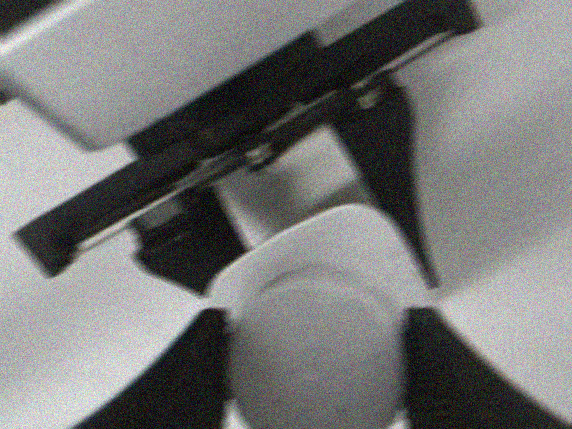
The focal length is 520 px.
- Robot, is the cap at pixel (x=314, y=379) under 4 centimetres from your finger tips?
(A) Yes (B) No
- A
